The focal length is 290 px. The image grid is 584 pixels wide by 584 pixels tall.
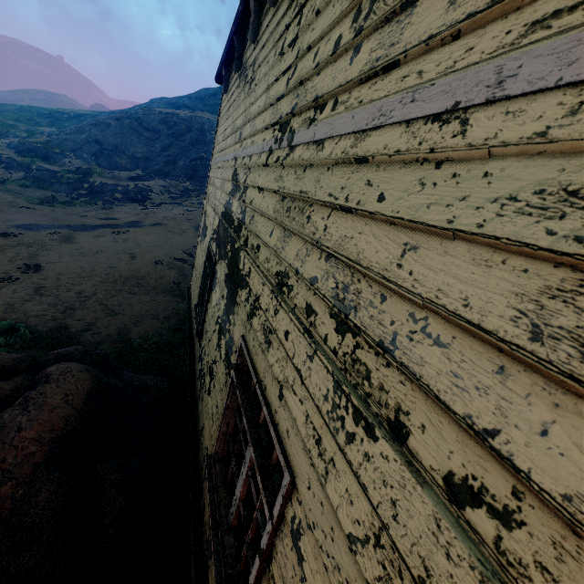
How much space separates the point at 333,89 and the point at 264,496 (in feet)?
7.57

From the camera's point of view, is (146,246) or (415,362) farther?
(146,246)

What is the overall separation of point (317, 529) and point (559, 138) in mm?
1496

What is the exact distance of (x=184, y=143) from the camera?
3030cm

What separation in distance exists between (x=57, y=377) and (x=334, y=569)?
14.0 ft

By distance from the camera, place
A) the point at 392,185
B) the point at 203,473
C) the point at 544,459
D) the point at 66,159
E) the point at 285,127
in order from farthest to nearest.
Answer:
the point at 66,159 > the point at 203,473 > the point at 285,127 > the point at 392,185 > the point at 544,459

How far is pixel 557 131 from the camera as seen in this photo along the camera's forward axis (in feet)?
1.98

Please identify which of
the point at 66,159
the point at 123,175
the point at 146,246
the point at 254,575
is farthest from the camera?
the point at 66,159

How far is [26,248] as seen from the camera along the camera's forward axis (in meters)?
11.4

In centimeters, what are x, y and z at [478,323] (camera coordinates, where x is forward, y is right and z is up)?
(70, 45, -8)

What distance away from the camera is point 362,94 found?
4.39ft

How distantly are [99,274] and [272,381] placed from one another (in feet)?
38.8

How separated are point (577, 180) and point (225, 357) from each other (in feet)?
10.3

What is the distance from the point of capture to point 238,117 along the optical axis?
4770 millimetres

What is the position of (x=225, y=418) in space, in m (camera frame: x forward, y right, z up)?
(2.87, -0.65, -1.24)

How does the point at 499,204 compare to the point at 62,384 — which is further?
the point at 62,384

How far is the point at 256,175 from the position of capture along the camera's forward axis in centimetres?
305

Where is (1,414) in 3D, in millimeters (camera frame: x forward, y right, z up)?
(3504, -3487, -1473)

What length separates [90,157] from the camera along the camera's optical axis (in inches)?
1155

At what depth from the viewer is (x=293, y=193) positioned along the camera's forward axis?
1.96m

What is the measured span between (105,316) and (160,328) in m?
1.61

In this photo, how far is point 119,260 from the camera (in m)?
12.5

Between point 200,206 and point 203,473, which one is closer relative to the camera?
point 203,473
